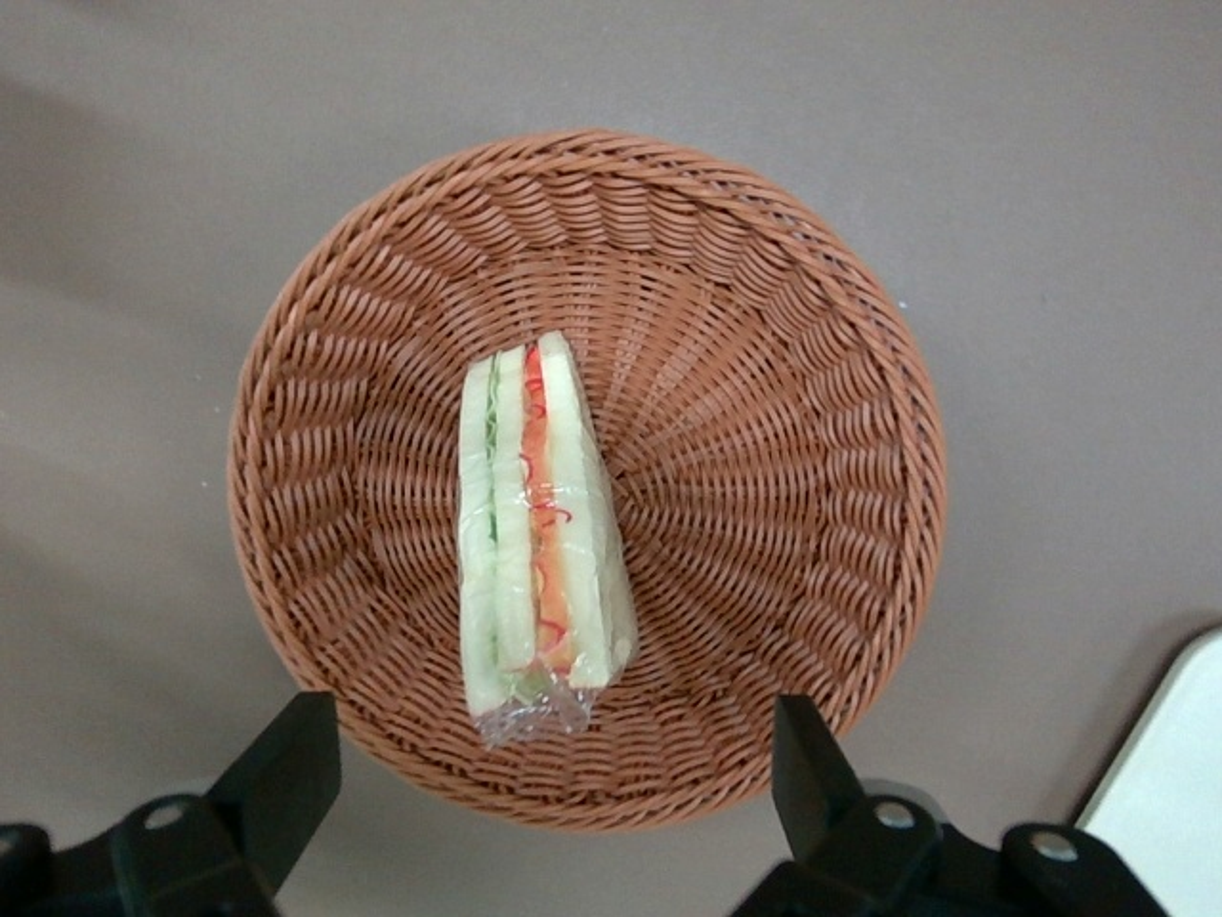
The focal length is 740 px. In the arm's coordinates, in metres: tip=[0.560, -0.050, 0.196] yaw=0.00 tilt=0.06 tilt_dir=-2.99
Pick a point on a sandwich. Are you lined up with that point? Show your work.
Sandwich: pixel (541, 535)
Spot straight below the gripper: (593, 577)
Offset right in the image ≈ -0.019 m
Offset up in the image ≈ 0.012 m
Image right, in the arm's axes = (cos(yaw), sin(yaw)) = (cos(0.00), sin(0.00)) = (1.000, 0.000)
Image up, in the arm's axes = (-sin(yaw), cos(yaw)) = (0.000, 1.000)
Move = offset right × image right + offset up × image up = -0.019 × (1.000, 0.000) + 0.012 × (0.000, 1.000) = (-0.019, 0.012) m
Goal = tip + move = (0.560, -0.050) + (-0.019, 0.012) = (0.541, -0.038) m
Distance to move = √((-0.019)² + 0.012²) = 0.022 m
Lined up (within 0.02 m)? 0.022 ≥ 0.02, so no
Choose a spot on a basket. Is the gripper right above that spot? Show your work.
Basket: pixel (802, 402)
Spot straight below the gripper: (593, 577)
Offset right in the image ≈ 0.087 m
Offset up in the image ≈ 0.051 m
Image right, in the arm's axes = (cos(yaw), sin(yaw)) = (cos(0.00), sin(0.00)) = (1.000, 0.000)
Image up, in the arm's axes = (-sin(yaw), cos(yaw)) = (0.000, 1.000)
Move = offset right × image right + offset up × image up = 0.087 × (1.000, 0.000) + 0.051 × (0.000, 1.000) = (0.087, 0.051) m
Goal = tip + move = (0.560, -0.050) + (0.087, 0.051) = (0.647, 0.001) m
Distance to move = √(0.087² + 0.051²) = 0.101 m
Lined up (within 0.02 m)? 0.101 ≥ 0.02, so no
